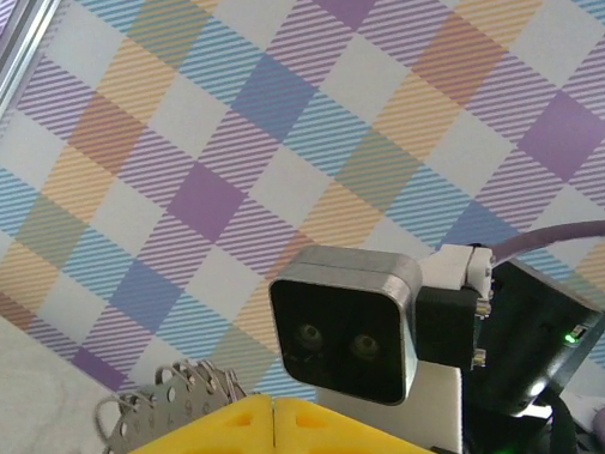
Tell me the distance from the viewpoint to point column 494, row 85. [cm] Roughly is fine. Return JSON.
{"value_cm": 65}
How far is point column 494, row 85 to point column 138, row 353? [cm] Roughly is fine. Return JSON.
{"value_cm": 65}
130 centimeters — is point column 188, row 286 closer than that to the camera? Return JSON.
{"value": true}
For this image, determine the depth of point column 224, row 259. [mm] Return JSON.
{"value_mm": 693}
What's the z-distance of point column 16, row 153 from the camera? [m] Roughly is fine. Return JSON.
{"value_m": 0.68}
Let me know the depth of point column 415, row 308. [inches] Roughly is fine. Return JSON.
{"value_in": 5}
